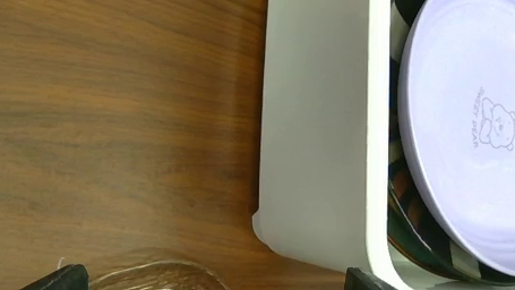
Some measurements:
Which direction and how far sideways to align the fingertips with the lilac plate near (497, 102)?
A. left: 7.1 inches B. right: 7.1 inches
B. right: 7.1 inches
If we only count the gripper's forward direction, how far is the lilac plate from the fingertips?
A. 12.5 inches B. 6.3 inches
B. 6.3 inches
